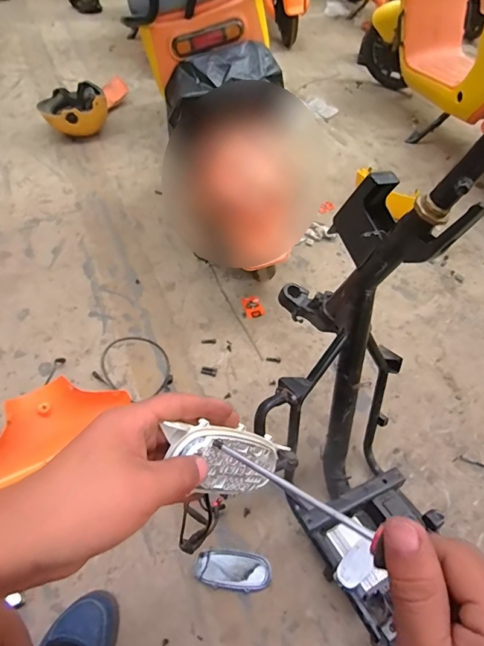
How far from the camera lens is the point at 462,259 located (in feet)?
4.29

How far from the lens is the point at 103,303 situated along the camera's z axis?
1.06m

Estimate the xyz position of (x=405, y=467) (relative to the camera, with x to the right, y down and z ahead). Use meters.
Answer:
(0.351, 0.311, 0.830)

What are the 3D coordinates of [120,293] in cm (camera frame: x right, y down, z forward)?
(-34.3, -8.4, 109.1)

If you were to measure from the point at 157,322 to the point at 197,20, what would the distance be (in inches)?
26.63

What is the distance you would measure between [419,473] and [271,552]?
1.184 feet

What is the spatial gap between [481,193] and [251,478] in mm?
1716

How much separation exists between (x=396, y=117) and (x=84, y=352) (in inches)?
78.63

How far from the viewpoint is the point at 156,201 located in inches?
54.28

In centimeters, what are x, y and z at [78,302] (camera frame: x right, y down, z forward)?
(-44.6, -5.7, 105.0)

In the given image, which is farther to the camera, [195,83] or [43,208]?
[43,208]

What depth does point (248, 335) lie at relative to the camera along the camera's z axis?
1.02 meters

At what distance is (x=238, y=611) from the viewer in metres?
0.65

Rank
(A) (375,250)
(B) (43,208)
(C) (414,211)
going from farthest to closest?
(B) (43,208) > (A) (375,250) > (C) (414,211)

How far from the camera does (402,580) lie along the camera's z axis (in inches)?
6.98

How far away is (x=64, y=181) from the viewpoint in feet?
4.67

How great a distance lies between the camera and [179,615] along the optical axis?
634 millimetres

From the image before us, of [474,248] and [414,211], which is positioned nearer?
[414,211]

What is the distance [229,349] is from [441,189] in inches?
25.56

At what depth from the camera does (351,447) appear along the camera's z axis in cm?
84.8

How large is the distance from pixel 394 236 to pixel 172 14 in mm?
674

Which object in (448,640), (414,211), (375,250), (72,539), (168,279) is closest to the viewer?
(448,640)

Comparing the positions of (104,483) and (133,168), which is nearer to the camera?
(104,483)
